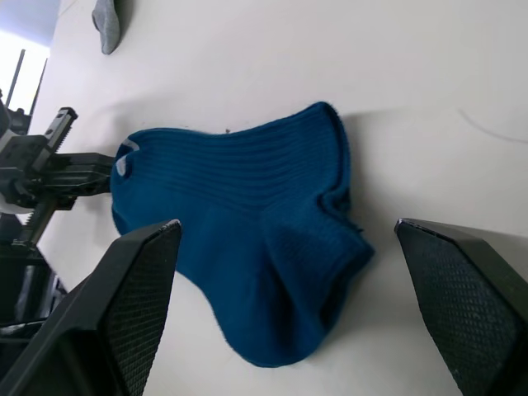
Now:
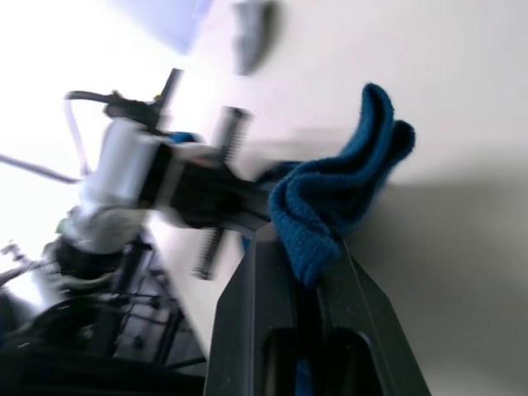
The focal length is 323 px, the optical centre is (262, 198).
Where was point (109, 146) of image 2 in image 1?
out of view
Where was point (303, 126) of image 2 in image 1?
[163, 94]
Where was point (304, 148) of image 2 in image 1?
[166, 116]
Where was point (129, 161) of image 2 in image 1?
out of view
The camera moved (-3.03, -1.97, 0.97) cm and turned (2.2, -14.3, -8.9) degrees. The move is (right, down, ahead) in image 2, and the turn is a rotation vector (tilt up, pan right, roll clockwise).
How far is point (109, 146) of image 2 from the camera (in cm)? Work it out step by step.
In image 1: out of view, so can't triangulate
Depth ≈ 16.8 cm
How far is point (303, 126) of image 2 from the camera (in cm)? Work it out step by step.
In image 1: (163, 94)
Lens distortion: small
Without the rotation = (163, 94) rotated by (-2.2, 14.3, 8.9) degrees = (262, 104)
Shift in x = 262 − 303 = -41 px
Pixels from centre = 262 − 262 = 0 px
Depth = (focal length × move right − pixels from centre × move ahead) / shift = (323 × (-3.03) − 0 × 0.97) / (-41) = (-978.69 − 0) / (-41) = -978.69 / (-41) = 23.9 cm
